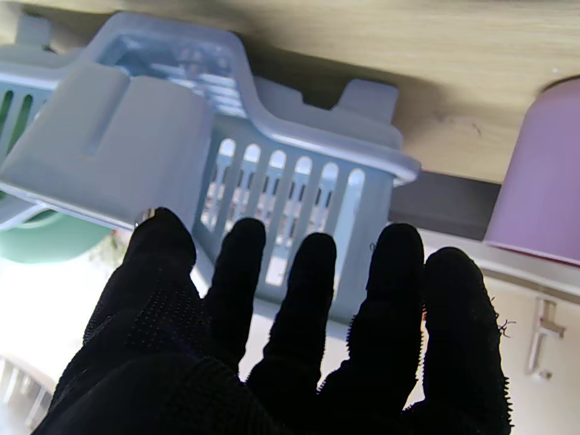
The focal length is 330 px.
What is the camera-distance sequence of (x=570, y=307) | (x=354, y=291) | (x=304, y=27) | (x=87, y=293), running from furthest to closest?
(x=87, y=293) → (x=570, y=307) → (x=354, y=291) → (x=304, y=27)

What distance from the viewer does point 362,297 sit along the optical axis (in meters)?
0.244

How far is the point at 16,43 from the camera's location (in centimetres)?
28.1

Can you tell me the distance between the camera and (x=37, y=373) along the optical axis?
855 millimetres

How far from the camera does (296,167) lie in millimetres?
253

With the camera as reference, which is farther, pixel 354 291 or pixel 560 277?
pixel 560 277

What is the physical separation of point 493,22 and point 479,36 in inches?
0.54

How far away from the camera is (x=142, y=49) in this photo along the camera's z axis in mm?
259

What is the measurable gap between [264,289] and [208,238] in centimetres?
5.8

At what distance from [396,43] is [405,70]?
0.112 feet

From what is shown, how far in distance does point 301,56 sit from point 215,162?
0.337 feet

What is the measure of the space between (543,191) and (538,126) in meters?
0.043

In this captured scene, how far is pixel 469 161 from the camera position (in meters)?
0.423

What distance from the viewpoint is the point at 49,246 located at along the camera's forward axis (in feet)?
0.890

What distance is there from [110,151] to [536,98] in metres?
0.272

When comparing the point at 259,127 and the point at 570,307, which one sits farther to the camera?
the point at 570,307

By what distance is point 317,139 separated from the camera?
9.34 inches

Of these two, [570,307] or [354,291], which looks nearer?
[354,291]

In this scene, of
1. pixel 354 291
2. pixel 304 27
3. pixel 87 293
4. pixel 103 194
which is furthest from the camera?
pixel 87 293

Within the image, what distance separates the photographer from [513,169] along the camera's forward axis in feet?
0.708

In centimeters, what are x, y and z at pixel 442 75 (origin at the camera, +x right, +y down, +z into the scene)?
(10.2, -9.6, 23.3)

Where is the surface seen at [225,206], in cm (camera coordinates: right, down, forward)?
(-5.0, -0.9, 25.1)

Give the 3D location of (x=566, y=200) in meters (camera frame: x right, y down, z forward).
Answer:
(0.147, -0.009, 0.187)
